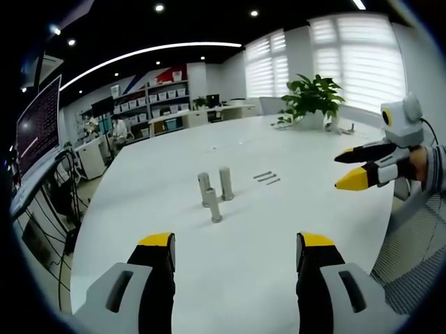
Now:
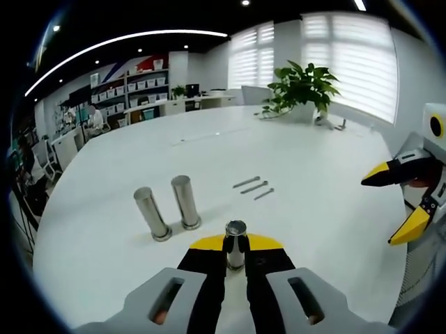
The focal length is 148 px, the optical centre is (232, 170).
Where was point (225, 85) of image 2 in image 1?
[244, 95]
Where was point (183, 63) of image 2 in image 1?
[201, 74]
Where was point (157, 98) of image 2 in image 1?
[178, 108]
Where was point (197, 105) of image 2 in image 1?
[218, 115]
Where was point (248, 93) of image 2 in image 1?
[266, 103]
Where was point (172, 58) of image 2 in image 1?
[190, 70]
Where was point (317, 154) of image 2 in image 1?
[319, 155]
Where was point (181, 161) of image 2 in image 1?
[215, 163]
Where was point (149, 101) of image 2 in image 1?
[171, 112]
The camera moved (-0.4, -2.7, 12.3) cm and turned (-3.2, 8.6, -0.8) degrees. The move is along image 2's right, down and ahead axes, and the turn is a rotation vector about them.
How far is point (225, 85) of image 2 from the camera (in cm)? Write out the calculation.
In image 1: (244, 95)
Lens distortion: too large to triangulate
Estimated depth ≈ 398.8 cm
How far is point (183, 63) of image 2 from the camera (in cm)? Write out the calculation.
In image 1: (201, 74)
Lens distortion: too large to triangulate
Estimated depth ≈ 403.6 cm
